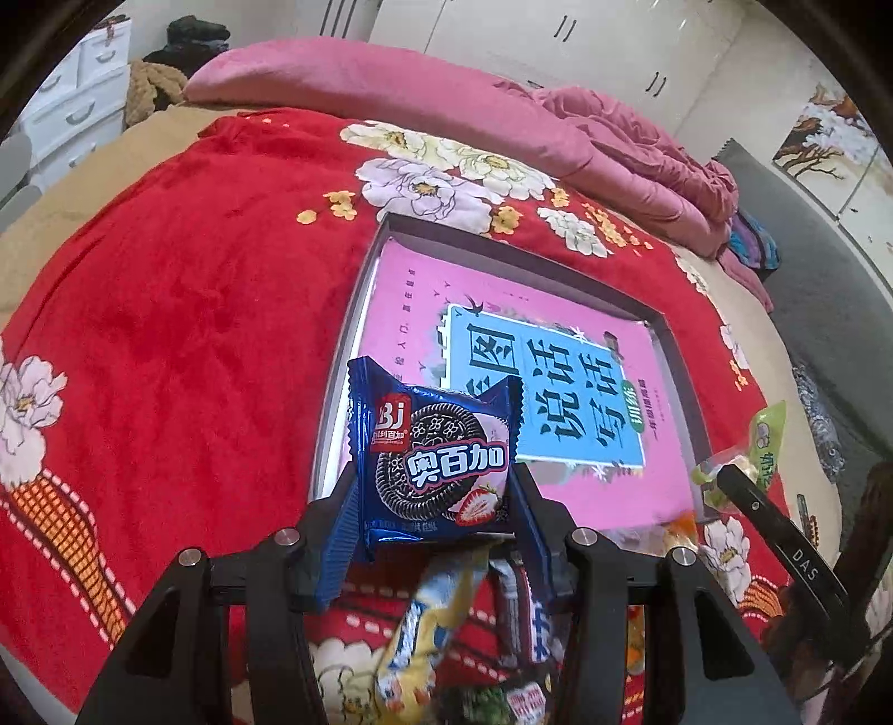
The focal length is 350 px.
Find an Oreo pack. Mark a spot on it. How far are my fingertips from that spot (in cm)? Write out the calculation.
Where the fingertips would meet: at (439, 471), depth ≈ 13.1 cm
Oreo pack: at (432, 454), depth ≈ 10.9 cm
Ahead = object depth - fingertip depth = 10.9 - 13.1 = -2.2 cm
Right of the fingertips ≈ -0.2 cm
Down from the fingertips ≈ -1.2 cm
Straight-line distance = √(ahead² + right² + down²) = √((-2.2)² + (-0.2)² + (-1.2)²) = 2.5 cm
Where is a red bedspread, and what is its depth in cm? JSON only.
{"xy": [187, 318], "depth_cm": 17.6}
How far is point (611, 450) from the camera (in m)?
0.230
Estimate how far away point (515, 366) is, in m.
0.243
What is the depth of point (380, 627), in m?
0.130
